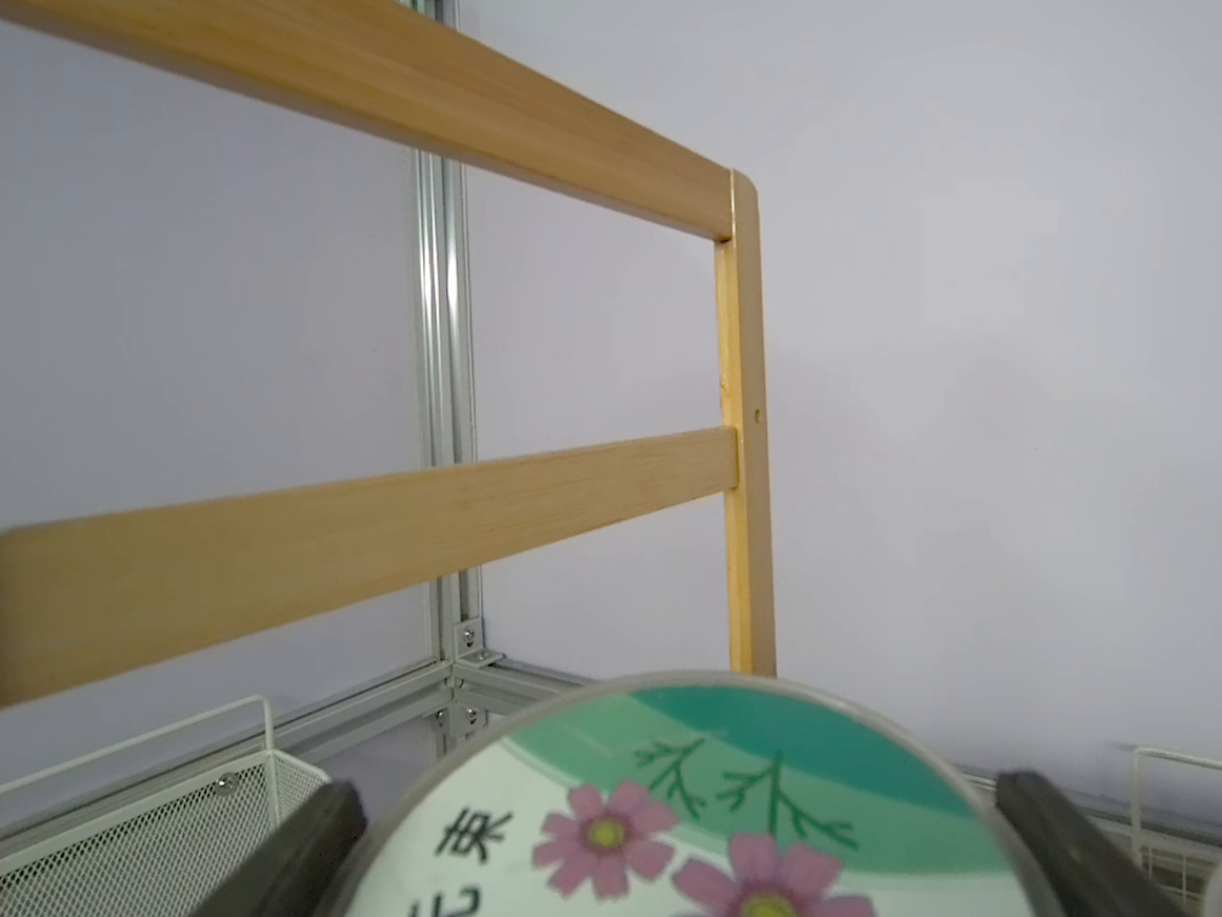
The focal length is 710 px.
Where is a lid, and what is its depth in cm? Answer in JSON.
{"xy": [698, 868], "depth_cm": 7.9}
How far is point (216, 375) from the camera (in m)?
0.47
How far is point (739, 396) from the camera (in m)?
0.24
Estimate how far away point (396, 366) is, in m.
0.58
